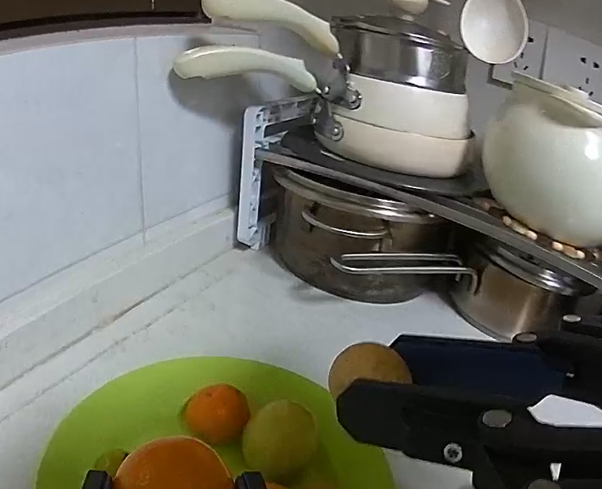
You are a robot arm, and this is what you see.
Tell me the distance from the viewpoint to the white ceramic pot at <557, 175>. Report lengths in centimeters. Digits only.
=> 35.9
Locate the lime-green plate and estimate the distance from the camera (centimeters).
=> <94, 425>, 27.2 centimetres
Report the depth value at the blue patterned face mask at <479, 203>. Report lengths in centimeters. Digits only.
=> Not in the image
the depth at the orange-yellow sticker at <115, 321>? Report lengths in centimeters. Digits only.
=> No orange-yellow sticker in this image
